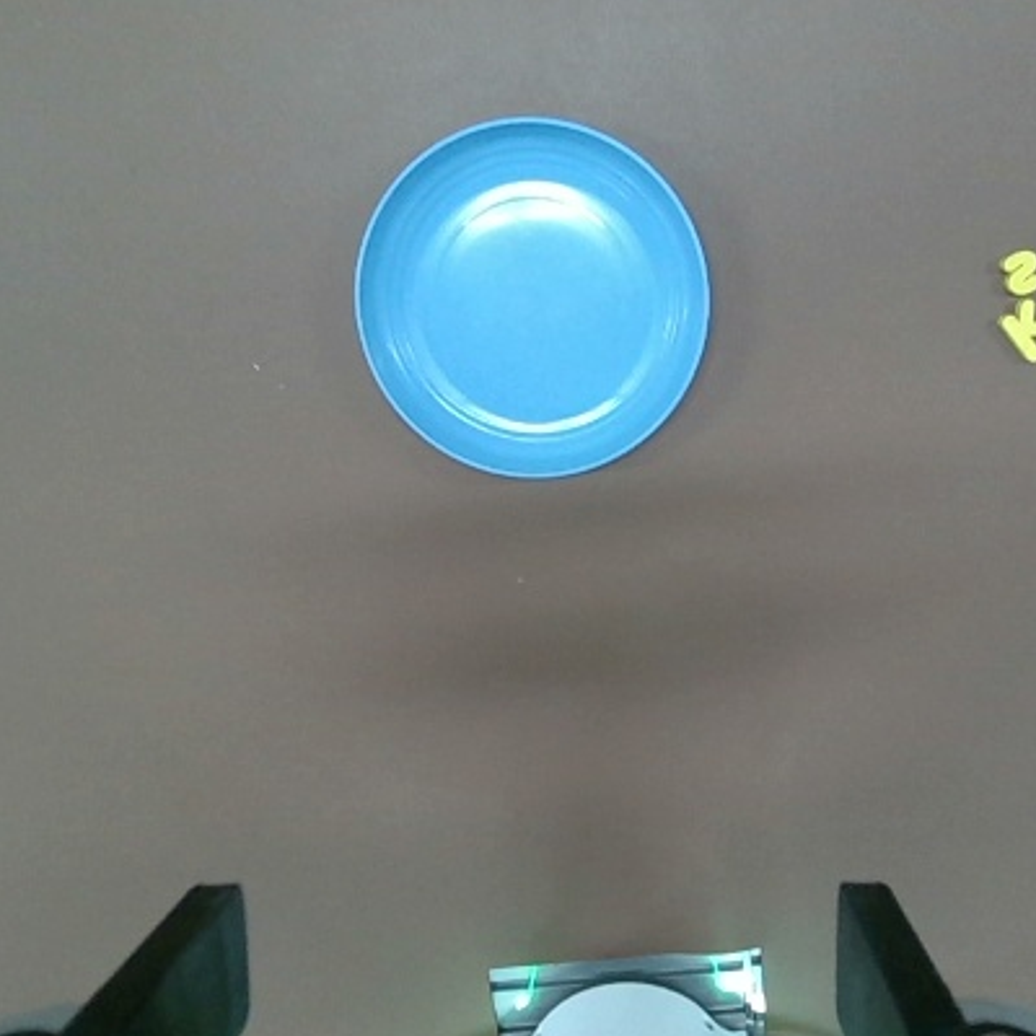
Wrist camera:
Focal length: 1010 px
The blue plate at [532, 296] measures 0.200 m across.
